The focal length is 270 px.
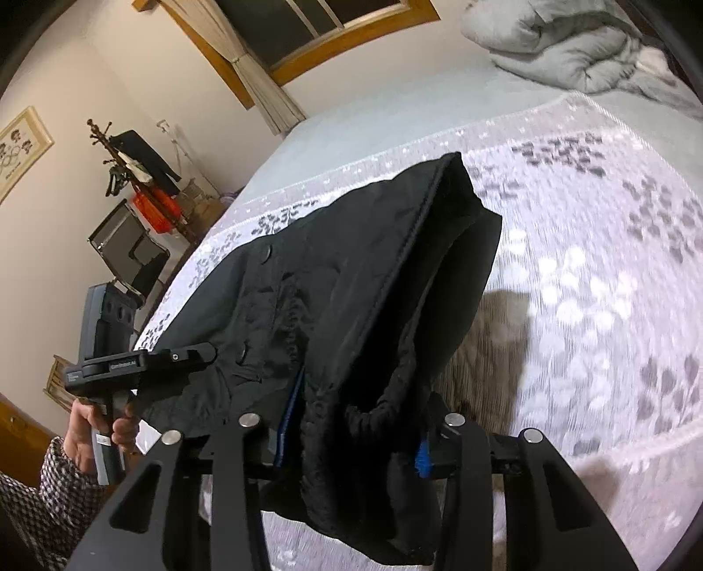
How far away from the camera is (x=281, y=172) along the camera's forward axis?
2.903 feet

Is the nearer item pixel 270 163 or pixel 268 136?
pixel 270 163

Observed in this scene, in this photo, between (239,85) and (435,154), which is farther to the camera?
(239,85)

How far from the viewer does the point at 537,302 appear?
195mm

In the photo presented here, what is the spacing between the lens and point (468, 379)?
0.20 metres

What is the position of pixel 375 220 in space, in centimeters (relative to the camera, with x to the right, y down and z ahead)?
(1.2, -3.8, 12.7)

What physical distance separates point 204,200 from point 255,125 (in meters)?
0.86

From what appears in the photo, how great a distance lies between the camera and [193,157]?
2.13m

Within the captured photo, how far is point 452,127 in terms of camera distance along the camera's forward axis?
51.1 centimetres

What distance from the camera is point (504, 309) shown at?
8.28 inches

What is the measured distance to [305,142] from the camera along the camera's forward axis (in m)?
1.02

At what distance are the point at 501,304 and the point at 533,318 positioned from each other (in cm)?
3.3

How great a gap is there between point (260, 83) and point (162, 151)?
1.20m

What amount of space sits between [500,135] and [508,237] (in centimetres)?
31.4

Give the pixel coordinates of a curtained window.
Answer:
(281,48)

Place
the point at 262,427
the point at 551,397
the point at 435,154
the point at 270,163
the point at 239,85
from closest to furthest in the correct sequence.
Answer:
the point at 262,427 → the point at 551,397 → the point at 435,154 → the point at 270,163 → the point at 239,85

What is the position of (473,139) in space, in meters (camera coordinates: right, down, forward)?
(0.244, -0.318, 0.429)

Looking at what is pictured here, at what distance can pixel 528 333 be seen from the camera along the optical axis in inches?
7.35
